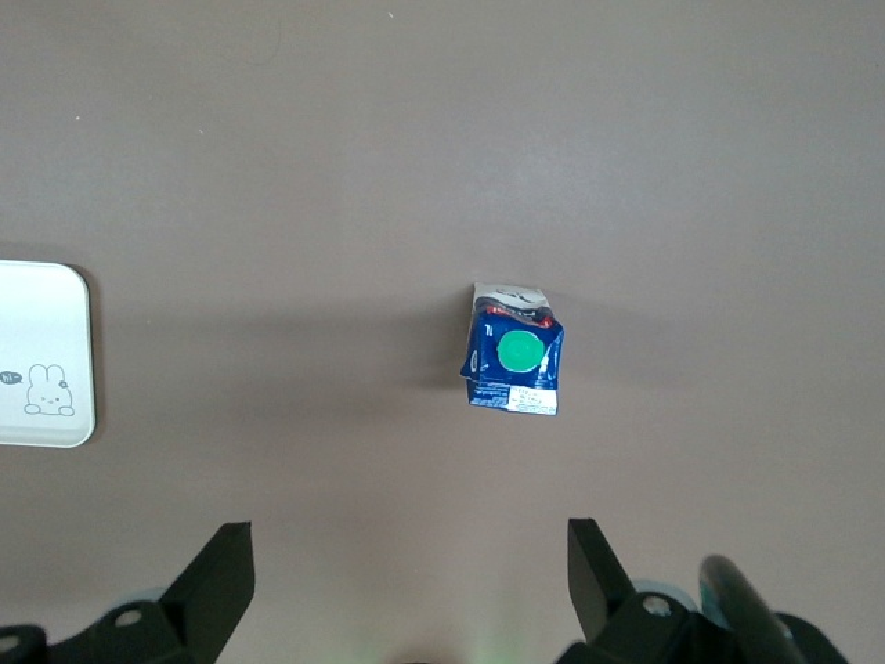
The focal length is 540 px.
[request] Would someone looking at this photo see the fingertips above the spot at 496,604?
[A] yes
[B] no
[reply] A
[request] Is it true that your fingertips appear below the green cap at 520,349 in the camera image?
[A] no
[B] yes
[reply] B
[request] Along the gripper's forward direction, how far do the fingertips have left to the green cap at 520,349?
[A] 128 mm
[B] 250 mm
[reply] B
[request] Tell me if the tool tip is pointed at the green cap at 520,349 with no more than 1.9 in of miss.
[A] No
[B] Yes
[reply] A
